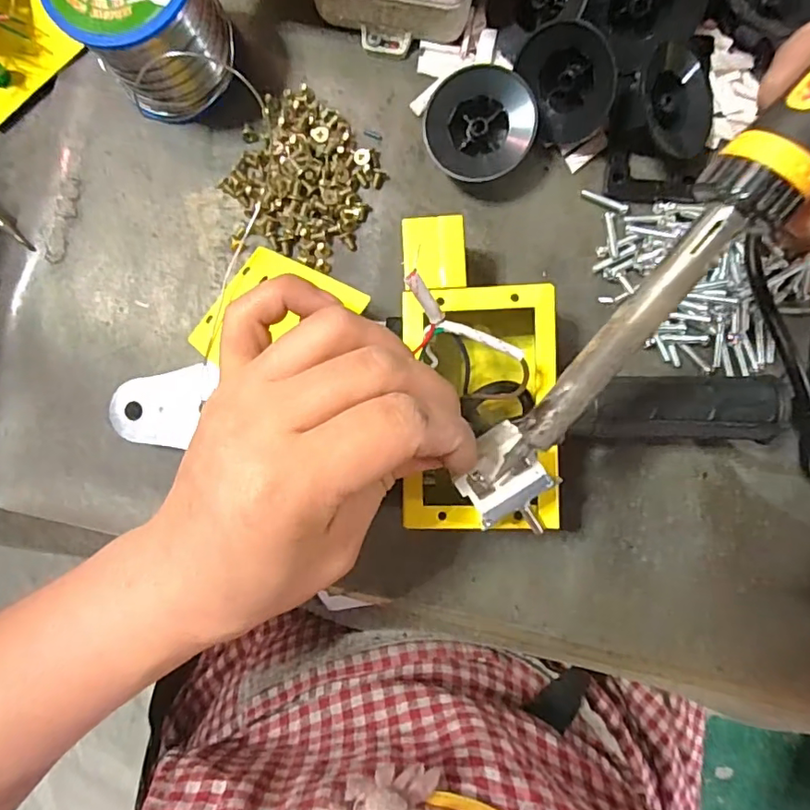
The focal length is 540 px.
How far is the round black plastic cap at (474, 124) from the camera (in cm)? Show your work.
Edges: (480, 64), (480, 184)
Physical size ~ 5.6 cm
Size in the image = 184 - 64 = 120 px
Distance = focal length * physical size / size in the image = 540 * 5.6 / 120 = 25.2 cm
